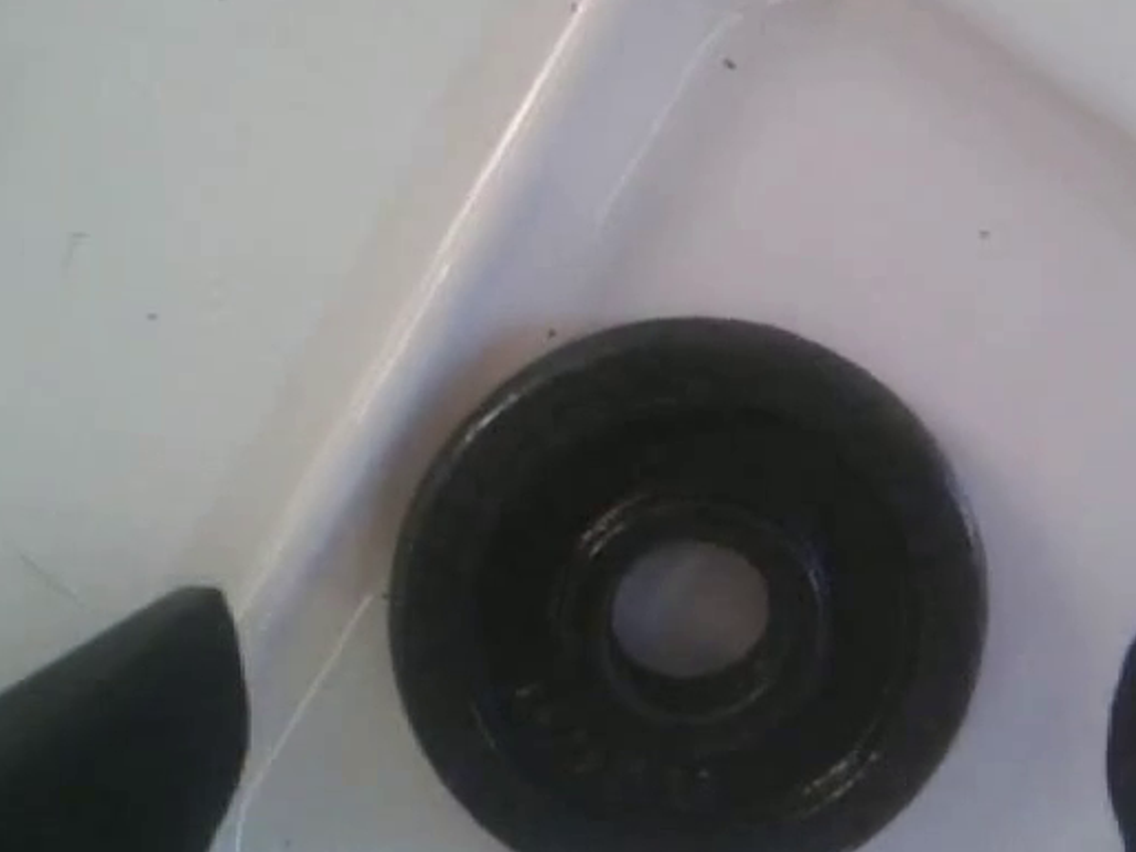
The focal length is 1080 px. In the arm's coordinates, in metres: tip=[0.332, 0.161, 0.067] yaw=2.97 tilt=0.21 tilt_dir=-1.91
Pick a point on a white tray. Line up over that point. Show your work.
White tray: pixel (810, 155)
Going straight down, the gripper lands at: (673, 610)
Error right in the image ~ 0.020 m
Error up in the image ~ 0.070 m
Image right, in the arm's axes = (cos(yaw), sin(yaw)) = (cos(2.97), sin(2.97)) = (-0.985, 0.171)
Image up, in the arm's axes = (-sin(yaw), cos(yaw)) = (-0.171, -0.985)
Move = error right * image right + error up * image up = 0.020 * (-0.985, 0.171) + 0.070 * (-0.171, -0.985) = (-0.032, -0.066) m
Goal = tip + move = (0.332, 0.161) + (-0.032, -0.066) = (0.300, 0.095) m
Distance to move = sqrt((-0.032)**2 + (-0.066)**2) = 0.073 m
Lined up before the move (within 0.02 m)? 0.073 >= 0.02, so no
